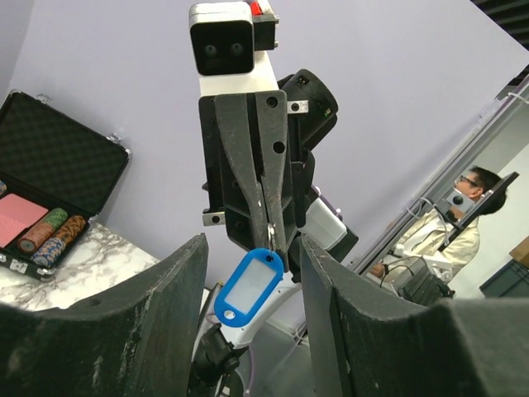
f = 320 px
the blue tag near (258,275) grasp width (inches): 0.8
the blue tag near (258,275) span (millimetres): 44
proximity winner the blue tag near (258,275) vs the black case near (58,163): blue tag
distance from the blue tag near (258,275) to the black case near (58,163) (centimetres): 84.7
